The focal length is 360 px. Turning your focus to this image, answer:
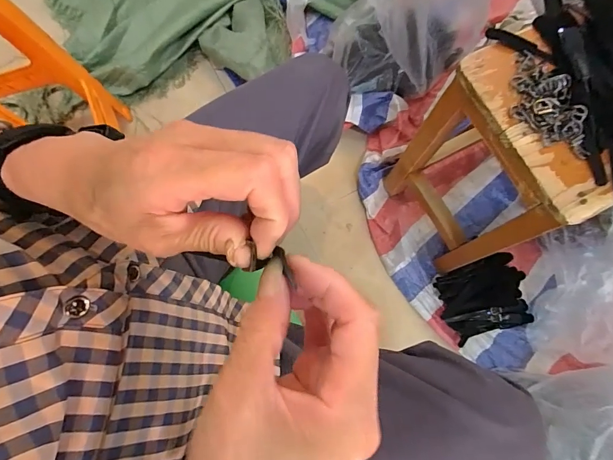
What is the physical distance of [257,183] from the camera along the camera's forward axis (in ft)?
0.489

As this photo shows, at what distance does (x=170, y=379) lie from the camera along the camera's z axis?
0.269m

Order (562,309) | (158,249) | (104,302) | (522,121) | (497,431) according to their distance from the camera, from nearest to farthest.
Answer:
(158,249) < (104,302) < (497,431) < (522,121) < (562,309)

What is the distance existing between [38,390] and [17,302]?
4.4cm

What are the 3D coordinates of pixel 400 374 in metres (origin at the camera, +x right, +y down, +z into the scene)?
(0.089, 0.137, 0.342)

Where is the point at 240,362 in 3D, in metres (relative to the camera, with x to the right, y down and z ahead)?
(-0.027, 0.054, 0.148)

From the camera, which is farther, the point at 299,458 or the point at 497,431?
the point at 497,431

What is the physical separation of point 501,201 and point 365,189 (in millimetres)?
299

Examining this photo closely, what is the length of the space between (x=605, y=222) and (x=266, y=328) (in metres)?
0.683

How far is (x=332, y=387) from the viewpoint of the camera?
138mm

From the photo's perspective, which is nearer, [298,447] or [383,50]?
[298,447]

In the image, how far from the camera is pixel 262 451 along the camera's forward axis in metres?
0.135

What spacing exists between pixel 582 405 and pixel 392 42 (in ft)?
2.245

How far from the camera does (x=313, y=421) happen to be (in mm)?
135

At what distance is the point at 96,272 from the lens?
230 millimetres

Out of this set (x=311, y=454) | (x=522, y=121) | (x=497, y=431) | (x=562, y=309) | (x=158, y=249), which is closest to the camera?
(x=311, y=454)

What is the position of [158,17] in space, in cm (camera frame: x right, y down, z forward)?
(-33.9, -48.8, 82.8)

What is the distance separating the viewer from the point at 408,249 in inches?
29.22

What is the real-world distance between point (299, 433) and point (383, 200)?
0.676m

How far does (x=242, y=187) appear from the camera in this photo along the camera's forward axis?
0.490ft

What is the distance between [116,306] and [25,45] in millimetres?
568

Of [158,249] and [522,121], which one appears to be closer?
[158,249]

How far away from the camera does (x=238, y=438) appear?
137 millimetres
